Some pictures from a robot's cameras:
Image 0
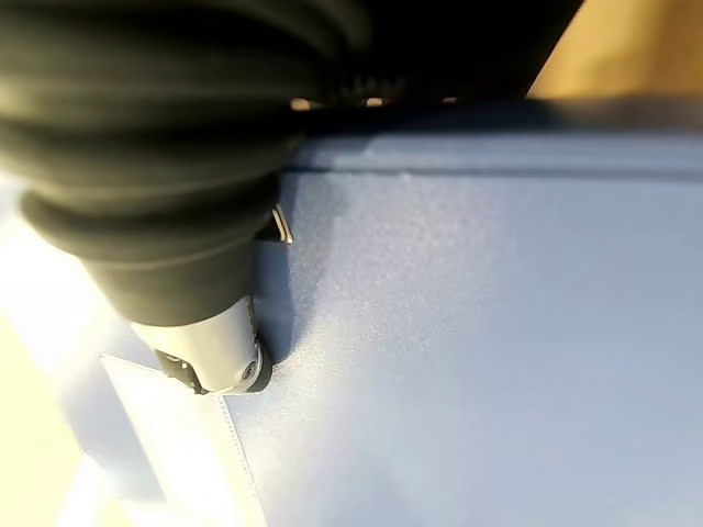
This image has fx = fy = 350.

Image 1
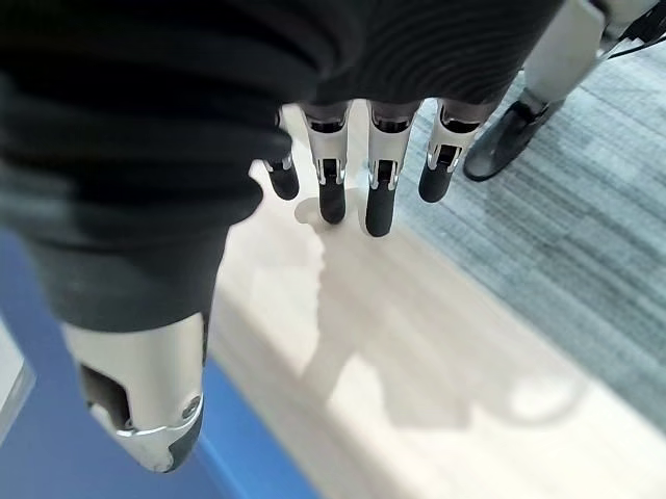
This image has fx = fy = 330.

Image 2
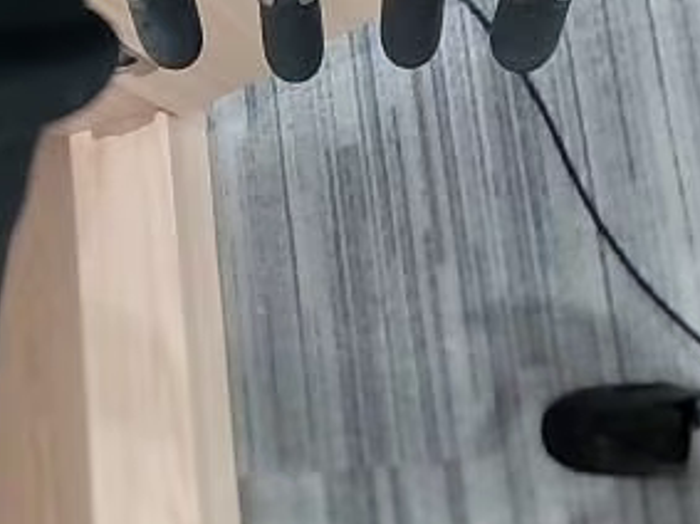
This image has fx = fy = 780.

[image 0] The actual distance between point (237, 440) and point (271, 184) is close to 4.8 inches.
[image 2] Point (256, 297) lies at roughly 27.8 inches from the camera.
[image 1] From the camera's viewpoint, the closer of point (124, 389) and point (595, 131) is point (124, 389).
